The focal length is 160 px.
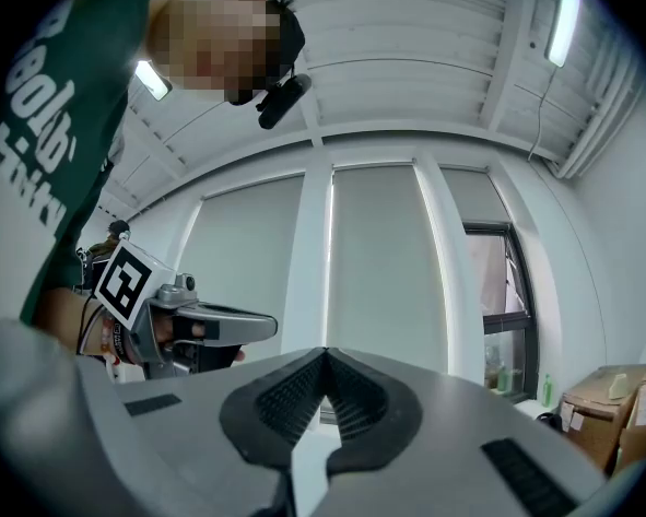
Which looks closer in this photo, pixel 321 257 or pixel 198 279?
pixel 321 257

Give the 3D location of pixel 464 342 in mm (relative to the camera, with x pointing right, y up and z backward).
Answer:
(732, -440, -649)

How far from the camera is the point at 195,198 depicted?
1.786 meters

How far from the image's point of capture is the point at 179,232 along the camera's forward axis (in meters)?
1.586

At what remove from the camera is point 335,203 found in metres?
1.327

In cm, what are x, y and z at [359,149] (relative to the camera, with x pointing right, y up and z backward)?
(31.2, 96.5, -129.6)

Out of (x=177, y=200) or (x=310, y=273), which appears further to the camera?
(x=177, y=200)

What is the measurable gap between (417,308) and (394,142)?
1392 millimetres

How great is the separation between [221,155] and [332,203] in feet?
4.717

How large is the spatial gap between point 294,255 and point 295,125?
4.333 ft

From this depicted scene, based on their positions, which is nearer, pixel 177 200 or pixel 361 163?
pixel 361 163

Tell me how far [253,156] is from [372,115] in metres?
1.329

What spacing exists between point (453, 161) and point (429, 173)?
0.535 meters

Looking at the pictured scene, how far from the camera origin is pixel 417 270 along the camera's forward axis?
989 millimetres

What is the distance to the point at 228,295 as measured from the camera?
4.041 feet

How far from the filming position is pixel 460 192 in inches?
44.73

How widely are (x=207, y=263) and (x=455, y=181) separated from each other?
243.2 centimetres

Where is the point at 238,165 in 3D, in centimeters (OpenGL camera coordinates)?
(-97.8, 107.4, -167.8)

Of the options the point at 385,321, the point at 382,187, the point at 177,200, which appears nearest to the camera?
the point at 385,321

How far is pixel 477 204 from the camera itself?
1.062 meters

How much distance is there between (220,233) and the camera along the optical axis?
5.020 feet

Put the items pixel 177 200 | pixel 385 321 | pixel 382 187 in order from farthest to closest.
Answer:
pixel 177 200 → pixel 382 187 → pixel 385 321

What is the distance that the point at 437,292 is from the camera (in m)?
0.904
